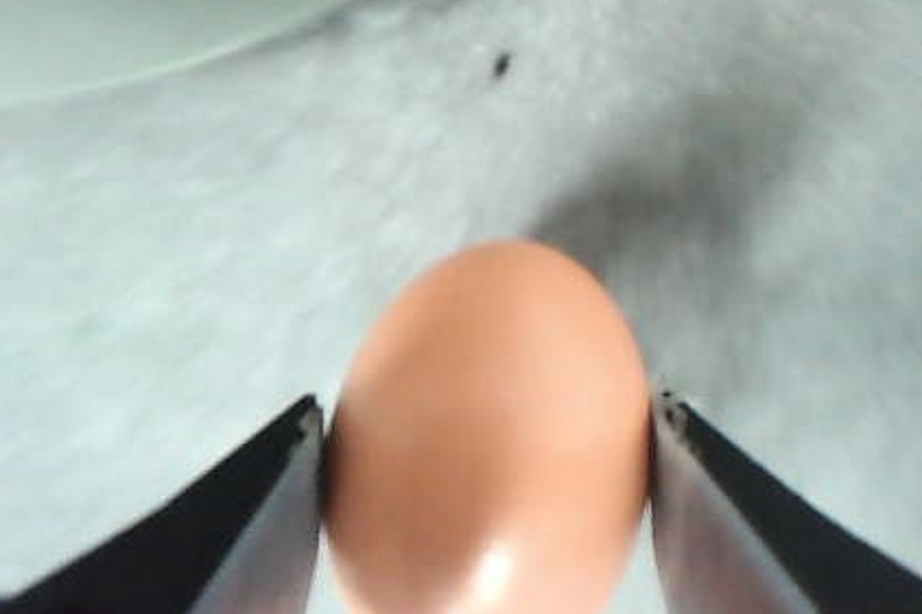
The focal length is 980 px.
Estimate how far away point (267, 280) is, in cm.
17.4
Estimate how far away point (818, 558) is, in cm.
9.1
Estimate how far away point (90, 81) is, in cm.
12.4
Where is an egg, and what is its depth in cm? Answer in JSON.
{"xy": [490, 440], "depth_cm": 10.8}
